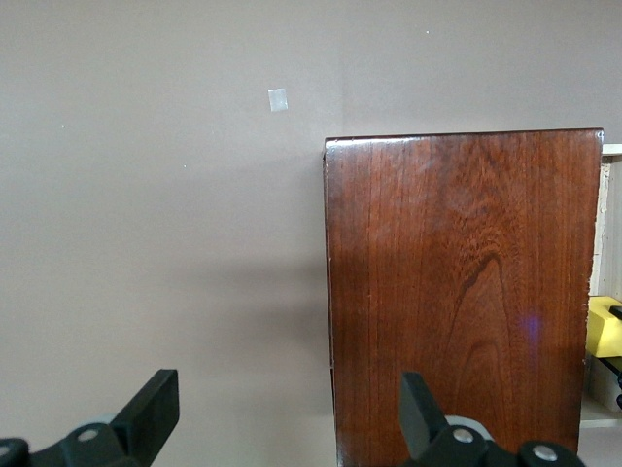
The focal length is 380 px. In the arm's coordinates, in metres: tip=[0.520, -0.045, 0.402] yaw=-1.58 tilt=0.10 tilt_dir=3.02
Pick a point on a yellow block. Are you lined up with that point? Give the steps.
Yellow block: at (604, 325)
Where the gripper would land: (310, 228)
Error right in the picture ≈ 0.341 m
Error up in the picture ≈ -0.093 m
Picture right, in the arm's axes = (cos(yaw), sin(yaw)) = (cos(-1.58), sin(-1.58)) = (-0.009, -1.000)
Picture up, in the arm's axes = (-sin(yaw), cos(yaw)) = (1.000, -0.009)
Move = error right × picture right + error up × picture up = 0.341 × (-0.009, -1.000) + (-0.093) × (1.000, -0.009) = (-0.096, -0.340) m
Goal = tip + move = (0.520, -0.045) + (-0.096, -0.340) = (0.424, -0.385) m
Length of the move = √((-0.096)² + (-0.340)²) = 0.353 m
Lined up (within 0.02 m)? 0.353 ≥ 0.02, so no
